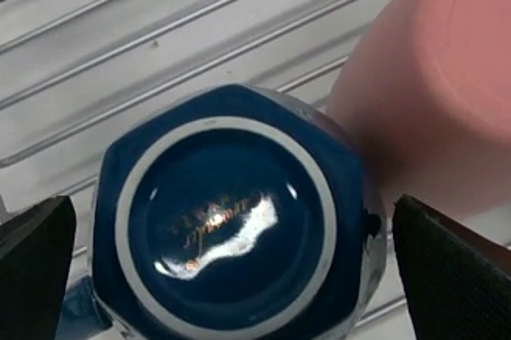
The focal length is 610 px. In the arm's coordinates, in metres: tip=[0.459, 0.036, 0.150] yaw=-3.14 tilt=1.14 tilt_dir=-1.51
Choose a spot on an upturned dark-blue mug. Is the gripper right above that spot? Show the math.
Upturned dark-blue mug: at (224, 232)
Going straight down, the gripper lands at: (230, 204)
Error right in the image: about 0.002 m
Error up in the image: about -0.009 m
Image right, in the arm's axes = (cos(yaw), sin(yaw)) = (cos(-3.14), sin(-3.14)) = (-1.000, -0.002)
Image up, in the arm's axes = (-sin(yaw), cos(yaw)) = (0.002, -1.000)
Move = error right * image right + error up * image up = 0.002 * (-1.000, -0.002) + (-0.009) * (0.002, -1.000) = (-0.002, 0.009) m
Goal = tip + move = (0.459, 0.036) + (-0.002, 0.009) = (0.457, 0.045) m
Length of the move = sqrt((-0.002)^2 + 0.009^2) = 0.009 m
Lined up (within 0.02 m)? 0.009 < 0.02, so yes
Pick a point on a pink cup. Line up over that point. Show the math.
Pink cup: at (504, 59)
Going straight down, the gripper lands at: (230, 204)
Error right in the image: about 0.063 m
Error up in the image: about 0.029 m
Image right, in the arm's axes = (cos(yaw), sin(yaw)) = (cos(-3.14), sin(-3.14)) = (-1.000, -0.002)
Image up, in the arm's axes = (-sin(yaw), cos(yaw)) = (0.002, -1.000)
Move = error right * image right + error up * image up = 0.063 * (-1.000, -0.002) + 0.029 * (0.002, -1.000) = (-0.063, -0.029) m
Goal = tip + move = (0.459, 0.036) + (-0.063, -0.029) = (0.396, 0.007) m
Length of the move = sqrt((-0.063)^2 + (-0.029)^2) = 0.069 m
Lined up to begin with (within 0.02 m)? 0.069 >= 0.02, so no
